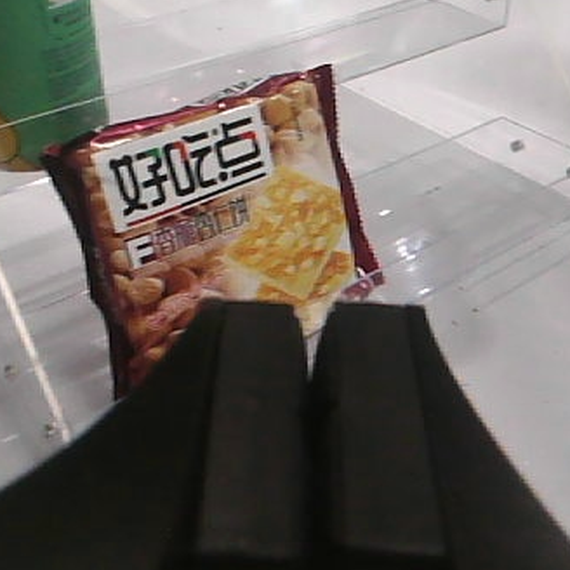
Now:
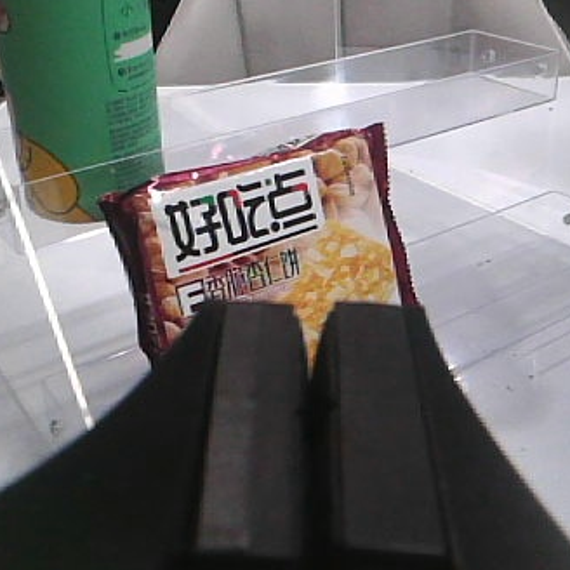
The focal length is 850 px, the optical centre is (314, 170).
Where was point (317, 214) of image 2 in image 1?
[265, 162]
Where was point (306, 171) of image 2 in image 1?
[253, 118]
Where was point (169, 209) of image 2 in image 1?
[113, 164]
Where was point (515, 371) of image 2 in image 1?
[459, 303]
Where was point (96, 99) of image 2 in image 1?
[32, 49]
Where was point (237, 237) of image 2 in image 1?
[184, 188]
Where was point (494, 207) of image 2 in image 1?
[445, 132]
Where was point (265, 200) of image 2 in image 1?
[212, 150]
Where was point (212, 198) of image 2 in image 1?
[158, 151]
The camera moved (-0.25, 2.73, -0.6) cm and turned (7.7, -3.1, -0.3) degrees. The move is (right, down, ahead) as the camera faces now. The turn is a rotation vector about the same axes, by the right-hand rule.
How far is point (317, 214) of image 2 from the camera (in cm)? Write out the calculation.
Same point in image 1: (265, 162)
Lens distortion: small
Without the rotation = (265, 162) rotated by (-7.7, 3.1, 0.3) degrees = (311, 277)
Shift in y = 277 − 214 = 63 px
Pixels from centre = 277 − 170 = 107 px
Depth = (focal length × move down − pixels from centre × move ahead) ÷ shift = (850 × 2.73 − 107 × (-0.6)) ÷ 63 = (2320.5 − (-64.2)) ÷ 63 = 2384.7 ÷ 63 = 37.9 cm
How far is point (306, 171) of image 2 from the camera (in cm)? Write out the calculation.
Same point in image 1: (253, 118)
Lens distortion: small
Without the rotation = (253, 118) rotated by (-7.7, 3.1, 0.3) degrees = (299, 232)
Shift in y = 232 − 171 = 61 px
Pixels from centre = 232 − 170 = 62 px
Depth = (focal length × move down − pixels from centre × move ahead) ÷ shift = (850 × 2.73 − 62 × (-0.6)) ÷ 61 = (2320.5 − (-37.2)) ÷ 61 = 2357.7 ÷ 61 = 38.7 cm
